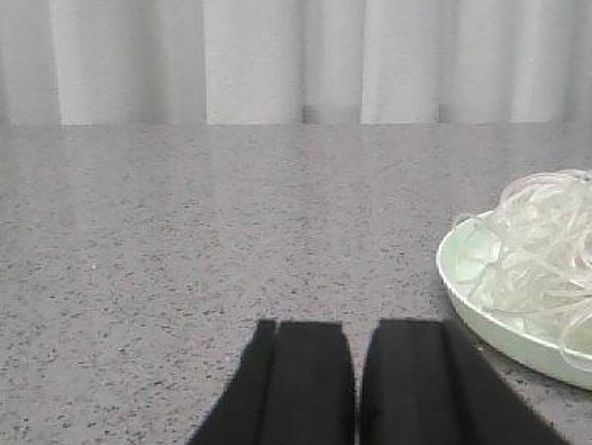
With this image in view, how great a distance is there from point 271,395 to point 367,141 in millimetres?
580

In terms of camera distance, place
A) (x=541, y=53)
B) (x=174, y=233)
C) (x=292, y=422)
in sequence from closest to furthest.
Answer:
(x=292, y=422), (x=174, y=233), (x=541, y=53)

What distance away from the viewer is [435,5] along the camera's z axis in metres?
0.700

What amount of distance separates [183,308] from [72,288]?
0.065m

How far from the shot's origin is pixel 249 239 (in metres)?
0.451

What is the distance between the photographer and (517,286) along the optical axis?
1.041ft

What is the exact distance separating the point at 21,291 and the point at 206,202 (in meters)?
0.150

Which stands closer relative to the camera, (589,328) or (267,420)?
(267,420)

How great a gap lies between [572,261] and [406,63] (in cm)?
44.4

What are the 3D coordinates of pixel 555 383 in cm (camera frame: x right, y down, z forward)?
(10.2, 6.3, 29.6)

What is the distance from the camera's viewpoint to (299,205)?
1.667 ft

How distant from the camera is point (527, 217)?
0.340 metres

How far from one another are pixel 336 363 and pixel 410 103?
64.7 centimetres

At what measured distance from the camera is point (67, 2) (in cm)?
69.8

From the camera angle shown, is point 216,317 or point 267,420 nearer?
point 267,420

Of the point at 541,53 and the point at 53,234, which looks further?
the point at 541,53

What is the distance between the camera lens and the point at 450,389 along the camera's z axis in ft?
0.319

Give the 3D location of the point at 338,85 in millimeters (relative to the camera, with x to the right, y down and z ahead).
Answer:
(41, -135, 747)

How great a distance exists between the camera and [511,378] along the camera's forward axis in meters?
0.301

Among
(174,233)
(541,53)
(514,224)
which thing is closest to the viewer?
(514,224)

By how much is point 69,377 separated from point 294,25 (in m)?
0.469

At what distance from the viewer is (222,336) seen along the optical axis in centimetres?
34.5

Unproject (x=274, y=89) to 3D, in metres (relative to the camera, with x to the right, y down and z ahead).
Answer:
(-0.021, -0.126, 0.727)
